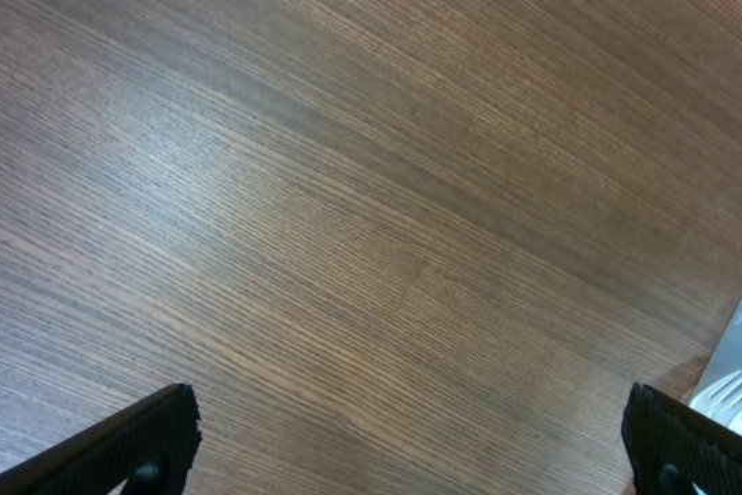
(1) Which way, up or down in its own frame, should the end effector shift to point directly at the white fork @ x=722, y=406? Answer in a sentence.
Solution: Shift down.
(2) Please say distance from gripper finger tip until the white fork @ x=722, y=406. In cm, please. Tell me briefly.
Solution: approx 29.2 cm
